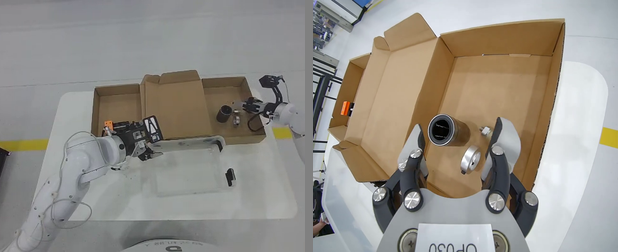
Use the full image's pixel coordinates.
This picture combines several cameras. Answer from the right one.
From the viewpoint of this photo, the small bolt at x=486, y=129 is 0.208 meters away.
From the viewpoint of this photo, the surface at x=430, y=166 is 0.259 meters away.
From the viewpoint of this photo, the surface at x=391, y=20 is 2.017 meters away.
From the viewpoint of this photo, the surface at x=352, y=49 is 2.822 meters away.
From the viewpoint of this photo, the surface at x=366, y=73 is 0.353 meters away.
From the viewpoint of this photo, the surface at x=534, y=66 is 0.196 meters away.
